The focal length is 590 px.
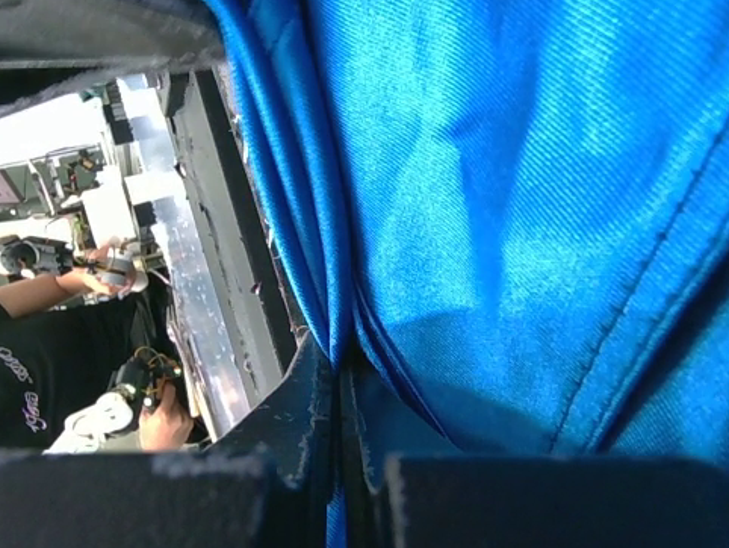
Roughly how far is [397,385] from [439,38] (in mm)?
65

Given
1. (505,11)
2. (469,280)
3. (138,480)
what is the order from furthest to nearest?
1. (469,280)
2. (505,11)
3. (138,480)

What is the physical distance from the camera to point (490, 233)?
0.09m

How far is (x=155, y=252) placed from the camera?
932 mm

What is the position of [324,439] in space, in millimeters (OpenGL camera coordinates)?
(-6, -24, -85)

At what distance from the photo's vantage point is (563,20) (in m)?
0.07

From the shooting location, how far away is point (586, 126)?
2.73 inches

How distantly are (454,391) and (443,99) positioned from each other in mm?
51

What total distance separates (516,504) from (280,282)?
232 mm

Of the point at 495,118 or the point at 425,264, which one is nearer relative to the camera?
the point at 495,118

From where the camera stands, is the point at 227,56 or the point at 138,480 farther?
the point at 227,56

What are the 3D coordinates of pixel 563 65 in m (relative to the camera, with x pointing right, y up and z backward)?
(0.023, 0.024, -0.069)

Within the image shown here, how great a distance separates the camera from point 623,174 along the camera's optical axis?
2.64 inches

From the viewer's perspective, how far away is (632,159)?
0.07 meters

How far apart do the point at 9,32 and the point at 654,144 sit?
10.3 cm

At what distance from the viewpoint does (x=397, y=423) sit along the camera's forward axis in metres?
0.09

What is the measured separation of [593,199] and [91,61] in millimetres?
90

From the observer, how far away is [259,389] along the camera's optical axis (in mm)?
328

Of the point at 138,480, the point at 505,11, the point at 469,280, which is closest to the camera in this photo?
the point at 138,480

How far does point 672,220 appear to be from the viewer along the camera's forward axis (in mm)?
63

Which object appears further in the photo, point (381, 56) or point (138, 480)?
point (381, 56)

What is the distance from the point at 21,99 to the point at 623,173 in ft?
0.38

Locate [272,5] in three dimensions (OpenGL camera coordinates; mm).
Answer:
(-17, 51, -110)
